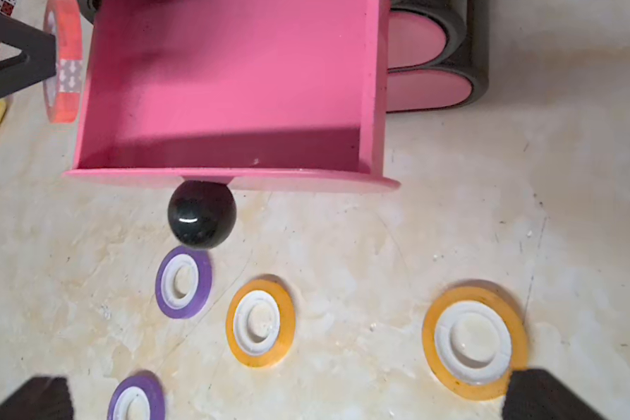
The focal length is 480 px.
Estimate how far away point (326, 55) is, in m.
0.219
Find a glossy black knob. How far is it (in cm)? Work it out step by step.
Position in the image: (204, 202)
Edges: (168, 214), (235, 214)
Size in the image = 235 - 168 = 67 px
True size ≈ 3.0 cm
Depth = focal length · true size / size in the image = 480 · 3.0 / 67 = 21.5 cm
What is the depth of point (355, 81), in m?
0.209
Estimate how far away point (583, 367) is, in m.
0.240
